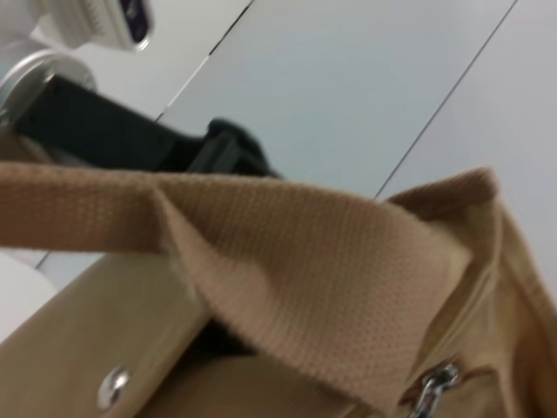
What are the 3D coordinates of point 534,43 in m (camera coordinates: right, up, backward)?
(0.296, 0.198, -0.629)

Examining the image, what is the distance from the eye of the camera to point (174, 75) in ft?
2.617

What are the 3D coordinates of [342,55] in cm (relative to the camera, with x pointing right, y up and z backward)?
(8.0, 21.3, -72.7)

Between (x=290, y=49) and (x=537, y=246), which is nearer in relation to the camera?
(x=537, y=246)

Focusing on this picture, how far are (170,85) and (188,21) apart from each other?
0.097m

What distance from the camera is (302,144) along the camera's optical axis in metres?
0.686

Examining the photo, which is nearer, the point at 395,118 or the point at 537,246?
the point at 537,246

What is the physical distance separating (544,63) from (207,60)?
1.550 feet

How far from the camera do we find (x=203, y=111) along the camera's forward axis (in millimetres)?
776

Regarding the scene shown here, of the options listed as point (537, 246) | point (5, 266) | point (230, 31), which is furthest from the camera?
point (230, 31)

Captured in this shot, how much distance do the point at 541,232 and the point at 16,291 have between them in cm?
64.3

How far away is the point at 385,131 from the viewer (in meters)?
0.649

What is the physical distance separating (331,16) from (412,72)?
0.559 ft

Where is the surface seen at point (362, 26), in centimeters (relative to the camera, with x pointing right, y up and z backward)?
(10.8, 25.5, -73.6)

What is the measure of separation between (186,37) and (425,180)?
1.387 ft

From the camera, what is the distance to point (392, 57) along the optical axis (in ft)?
2.280

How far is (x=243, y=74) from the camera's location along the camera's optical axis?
2.558 ft

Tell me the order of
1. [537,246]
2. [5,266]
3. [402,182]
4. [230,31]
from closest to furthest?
[537,246], [402,182], [5,266], [230,31]

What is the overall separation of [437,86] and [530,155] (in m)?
0.144

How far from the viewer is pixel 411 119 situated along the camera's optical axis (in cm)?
64.3

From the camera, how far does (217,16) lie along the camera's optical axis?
810mm

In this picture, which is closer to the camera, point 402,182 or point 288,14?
point 402,182

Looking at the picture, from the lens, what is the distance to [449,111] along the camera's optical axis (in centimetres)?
63.0
